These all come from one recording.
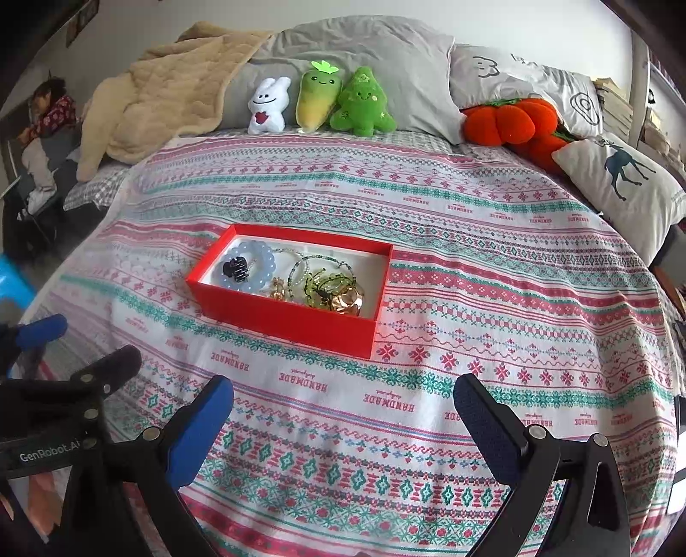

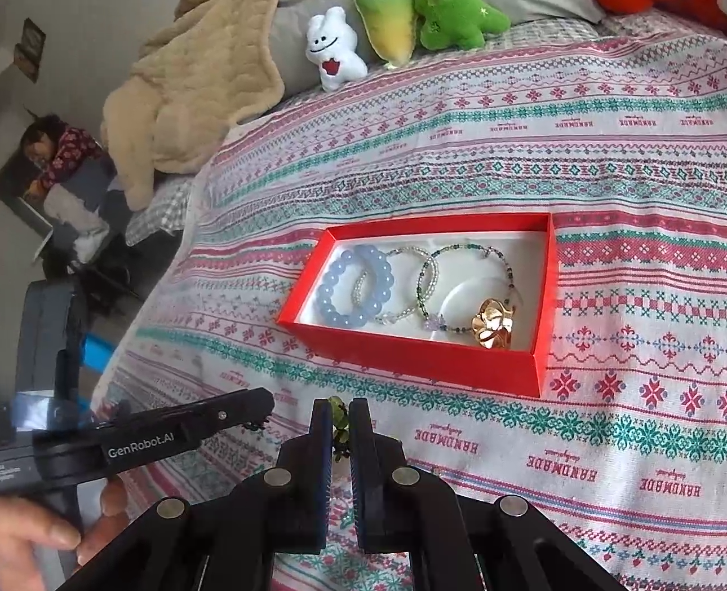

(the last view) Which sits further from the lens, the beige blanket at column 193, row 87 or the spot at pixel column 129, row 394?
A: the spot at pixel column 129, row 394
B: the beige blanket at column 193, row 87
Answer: B
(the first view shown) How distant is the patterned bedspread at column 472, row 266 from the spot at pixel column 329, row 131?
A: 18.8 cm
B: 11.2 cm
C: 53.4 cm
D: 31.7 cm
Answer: C
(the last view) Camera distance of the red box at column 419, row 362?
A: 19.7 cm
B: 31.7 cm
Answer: A
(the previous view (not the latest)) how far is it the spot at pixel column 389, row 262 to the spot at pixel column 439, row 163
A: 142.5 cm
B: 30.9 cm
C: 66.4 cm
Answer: B
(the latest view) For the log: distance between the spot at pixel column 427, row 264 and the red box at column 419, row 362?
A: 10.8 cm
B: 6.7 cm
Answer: B
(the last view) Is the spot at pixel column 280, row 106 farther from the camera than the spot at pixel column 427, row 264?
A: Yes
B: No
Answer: A
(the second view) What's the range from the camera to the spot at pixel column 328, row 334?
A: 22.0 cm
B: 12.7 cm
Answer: A
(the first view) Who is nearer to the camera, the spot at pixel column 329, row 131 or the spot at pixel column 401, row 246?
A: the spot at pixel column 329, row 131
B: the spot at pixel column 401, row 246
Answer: B
